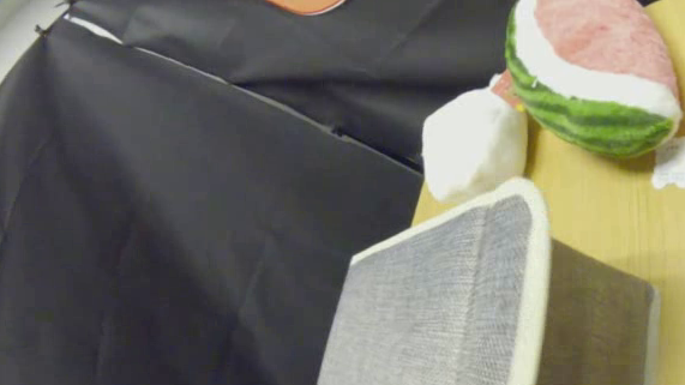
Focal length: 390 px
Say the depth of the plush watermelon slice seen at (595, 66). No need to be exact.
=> 23 centimetres.
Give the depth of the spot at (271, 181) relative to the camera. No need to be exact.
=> 102 centimetres.
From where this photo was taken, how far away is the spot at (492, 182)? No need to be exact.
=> 40 centimetres.
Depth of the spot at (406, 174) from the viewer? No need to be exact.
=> 110 centimetres.
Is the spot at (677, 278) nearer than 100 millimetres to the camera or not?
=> No.
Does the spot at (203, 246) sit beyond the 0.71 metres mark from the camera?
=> Yes.
